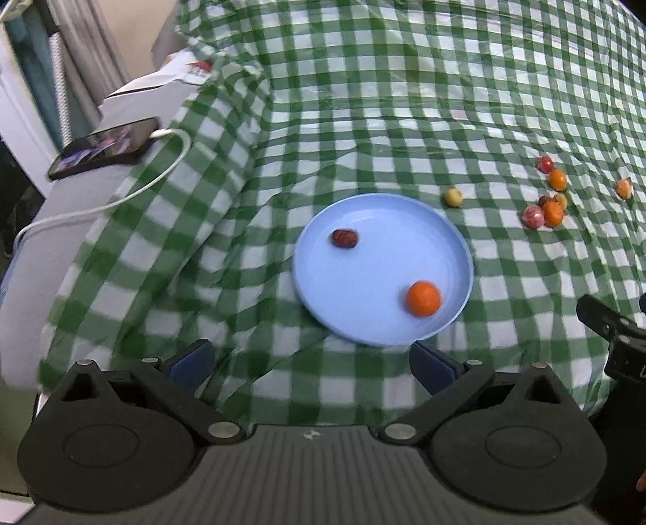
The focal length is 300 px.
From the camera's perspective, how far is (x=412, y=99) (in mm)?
517

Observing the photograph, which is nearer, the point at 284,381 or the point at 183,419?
the point at 183,419

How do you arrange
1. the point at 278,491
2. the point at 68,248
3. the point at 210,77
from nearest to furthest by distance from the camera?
the point at 278,491 < the point at 68,248 < the point at 210,77

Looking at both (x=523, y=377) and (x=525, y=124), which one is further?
(x=525, y=124)

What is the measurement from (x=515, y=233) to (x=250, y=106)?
0.485 meters

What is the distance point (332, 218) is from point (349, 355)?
0.549 feet

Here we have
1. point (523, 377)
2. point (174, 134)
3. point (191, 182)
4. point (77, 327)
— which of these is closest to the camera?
point (523, 377)

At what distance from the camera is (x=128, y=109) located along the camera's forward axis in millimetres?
336

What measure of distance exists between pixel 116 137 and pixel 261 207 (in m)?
0.220

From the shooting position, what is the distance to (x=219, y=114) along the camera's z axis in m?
0.381

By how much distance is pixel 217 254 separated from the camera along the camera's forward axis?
353 mm

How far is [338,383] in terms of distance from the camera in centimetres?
26.8

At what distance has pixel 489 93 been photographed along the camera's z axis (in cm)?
47.3

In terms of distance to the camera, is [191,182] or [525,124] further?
[525,124]

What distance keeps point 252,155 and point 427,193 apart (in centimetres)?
27.6

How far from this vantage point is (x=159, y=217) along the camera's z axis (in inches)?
10.81

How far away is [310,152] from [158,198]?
27.1 centimetres

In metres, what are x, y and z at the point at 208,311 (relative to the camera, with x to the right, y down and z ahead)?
(-0.108, 0.042, 0.291)

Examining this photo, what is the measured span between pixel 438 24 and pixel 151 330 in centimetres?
70.8

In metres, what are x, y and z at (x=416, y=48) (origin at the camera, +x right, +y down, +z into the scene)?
(0.203, -0.440, 0.452)

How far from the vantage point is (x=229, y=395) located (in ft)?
0.829

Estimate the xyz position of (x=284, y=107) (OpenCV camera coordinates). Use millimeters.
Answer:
(-60, -332, 550)

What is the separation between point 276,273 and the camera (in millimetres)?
326
